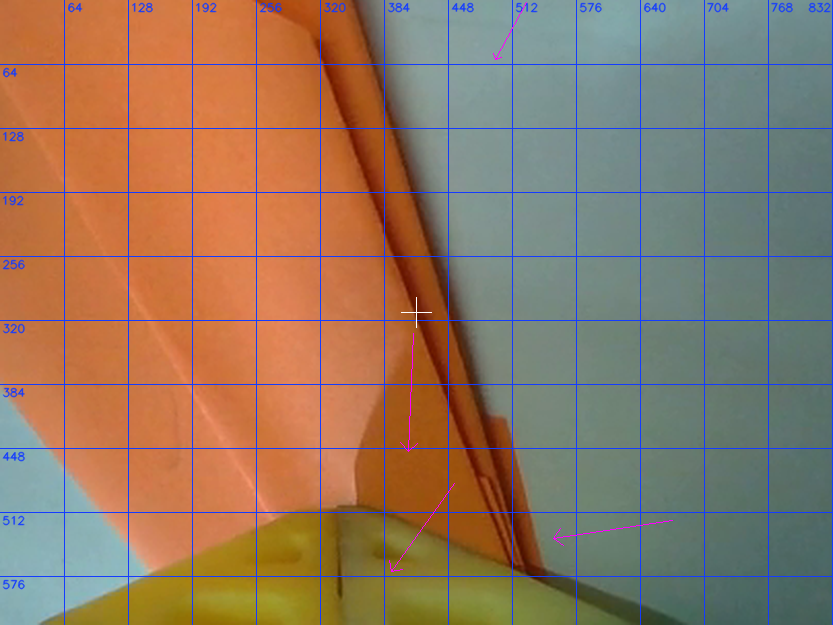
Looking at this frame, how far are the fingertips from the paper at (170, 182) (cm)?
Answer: 4.7
